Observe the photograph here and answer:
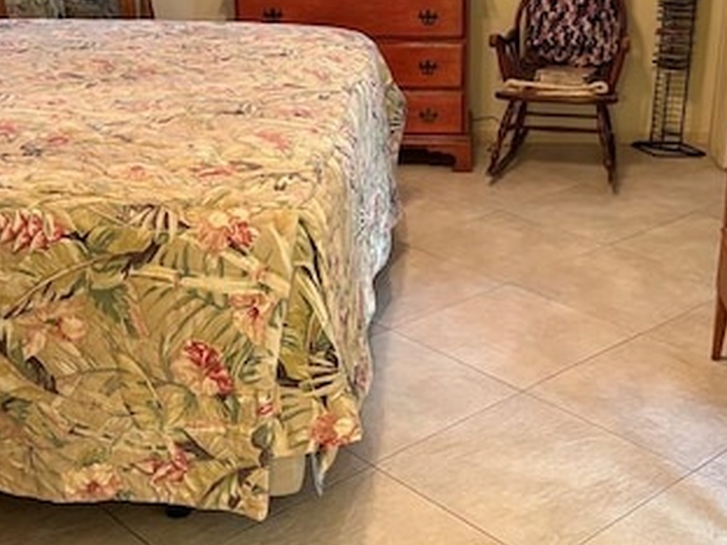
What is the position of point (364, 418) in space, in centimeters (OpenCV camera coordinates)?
(0, 33, 246)

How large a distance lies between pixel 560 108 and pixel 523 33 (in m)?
0.43

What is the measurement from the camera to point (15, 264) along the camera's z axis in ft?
5.76

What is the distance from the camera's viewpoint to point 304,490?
2.18 meters

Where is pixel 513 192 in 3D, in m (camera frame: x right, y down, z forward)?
(0.56, -0.30, 3.92)

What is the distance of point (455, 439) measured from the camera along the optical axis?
235 cm

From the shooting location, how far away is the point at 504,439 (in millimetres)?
2347

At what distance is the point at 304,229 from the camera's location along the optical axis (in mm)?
1748

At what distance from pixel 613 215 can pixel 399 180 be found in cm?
85

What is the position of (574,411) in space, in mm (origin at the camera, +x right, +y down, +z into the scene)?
(489, 320, 2446)

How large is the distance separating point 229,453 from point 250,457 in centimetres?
4

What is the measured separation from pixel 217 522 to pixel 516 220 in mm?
1864

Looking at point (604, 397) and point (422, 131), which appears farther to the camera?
point (422, 131)

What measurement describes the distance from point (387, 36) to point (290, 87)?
1645mm

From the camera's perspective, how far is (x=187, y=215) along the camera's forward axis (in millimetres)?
1743

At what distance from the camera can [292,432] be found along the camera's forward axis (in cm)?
180

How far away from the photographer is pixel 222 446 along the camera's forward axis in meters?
1.80

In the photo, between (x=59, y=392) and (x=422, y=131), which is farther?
(x=422, y=131)

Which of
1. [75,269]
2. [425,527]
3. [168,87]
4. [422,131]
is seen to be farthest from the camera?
[422,131]

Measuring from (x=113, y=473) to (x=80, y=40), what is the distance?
157cm

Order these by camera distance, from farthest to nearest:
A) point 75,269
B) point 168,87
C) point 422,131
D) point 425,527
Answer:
point 422,131 → point 168,87 → point 425,527 → point 75,269

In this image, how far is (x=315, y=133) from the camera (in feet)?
7.05

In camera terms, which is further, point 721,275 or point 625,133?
point 625,133
